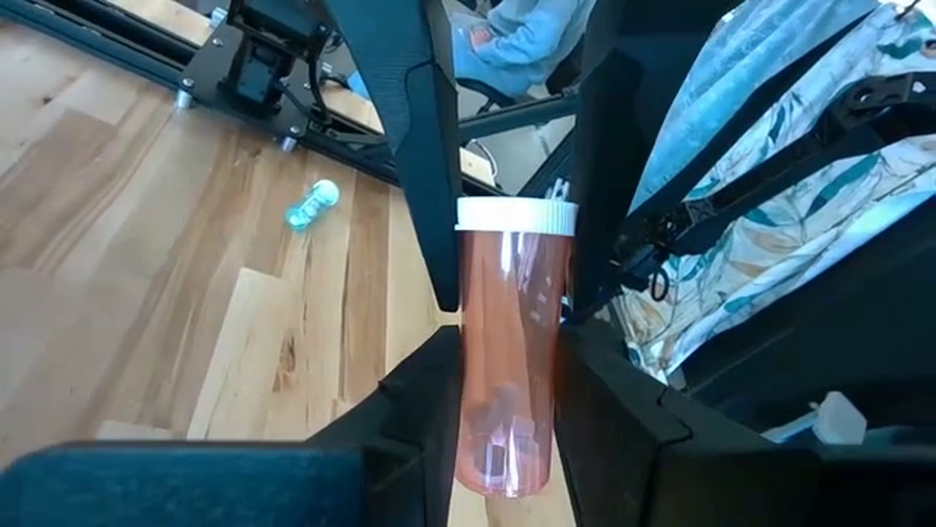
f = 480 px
**Question:** Looking at this picture, how long is the cap at [515, 218]?
(1) 1.0 inches
(2) 2.3 inches
(3) 1.5 inches
(4) 3.6 inches
**Answer:** 1

**Question:** Guess how far the cap at [515, 218] is from the lens.
(1) 3.6 inches
(2) 5.1 inches
**Answer:** 1

**Question:** depth of the red translucent medicine bottle at [508, 337]
(1) 7.8 inches
(2) 3.8 inches
(3) 16.3 inches
**Answer:** 2

